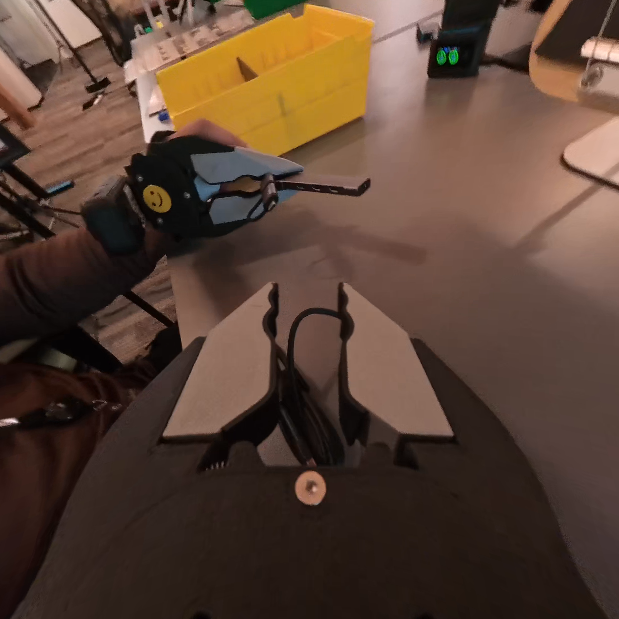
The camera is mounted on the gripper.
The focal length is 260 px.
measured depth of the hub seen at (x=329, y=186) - 216 mm
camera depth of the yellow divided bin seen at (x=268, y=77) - 319 mm
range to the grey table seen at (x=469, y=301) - 225 mm
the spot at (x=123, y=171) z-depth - 2278 mm
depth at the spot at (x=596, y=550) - 139 mm
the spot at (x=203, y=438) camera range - 62 mm
